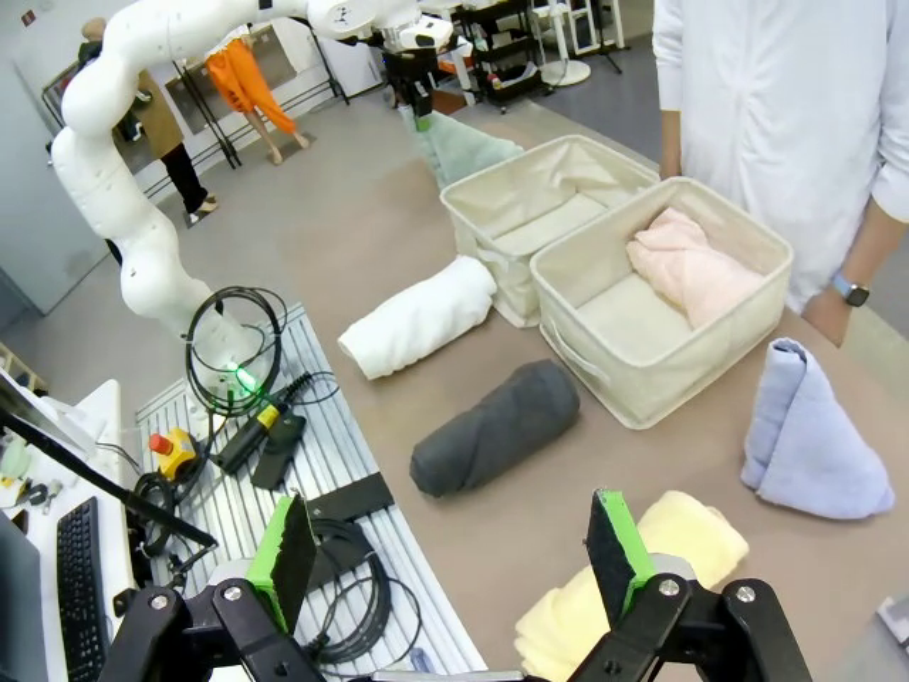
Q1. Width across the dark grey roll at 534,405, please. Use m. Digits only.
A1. 0.081

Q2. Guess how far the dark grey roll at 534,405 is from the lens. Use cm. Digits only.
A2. 57.6

